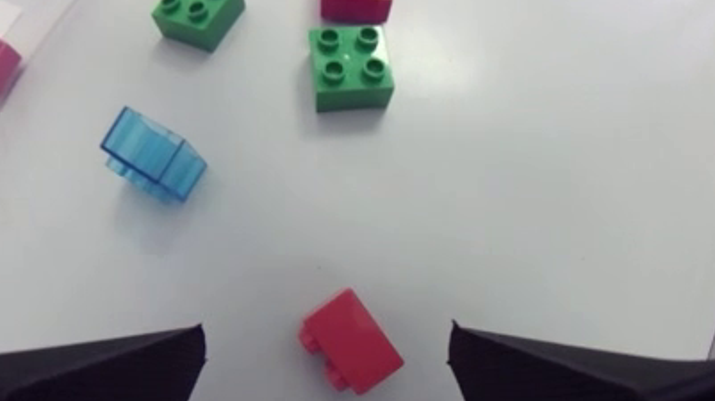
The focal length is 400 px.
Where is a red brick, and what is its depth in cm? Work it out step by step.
Pixel: (352, 343)
Edge pixels: (324, 363), (377, 324)
Apparent span = √((377 − 324)² + (363 − 324)²) = 66 px
Physical span ≈ 2.2 cm
Distance = focal length × physical span / apparent span = 400 × 2.2 / 66 = 13.3 cm
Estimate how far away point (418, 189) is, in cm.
16.6
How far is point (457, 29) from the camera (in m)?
0.178
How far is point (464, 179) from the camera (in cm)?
16.7
